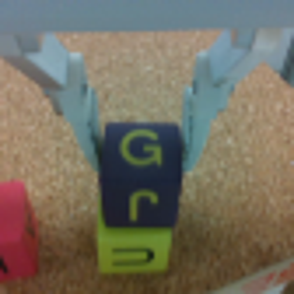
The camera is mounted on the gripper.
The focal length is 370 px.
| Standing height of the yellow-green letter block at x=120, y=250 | 1.4 in |
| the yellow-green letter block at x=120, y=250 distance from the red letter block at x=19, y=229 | 1.9 in |
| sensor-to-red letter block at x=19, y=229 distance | 6.7 in |
